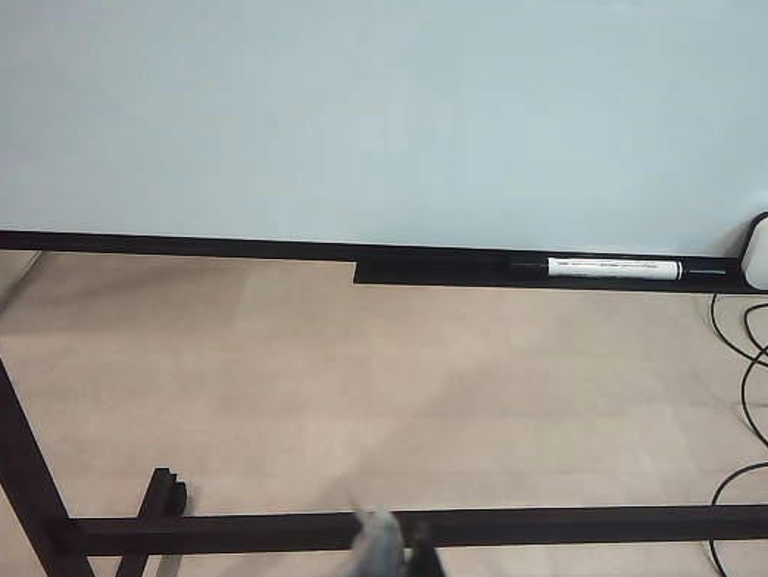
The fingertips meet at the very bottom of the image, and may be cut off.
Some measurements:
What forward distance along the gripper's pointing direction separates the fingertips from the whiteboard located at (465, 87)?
Around 15 in to go.

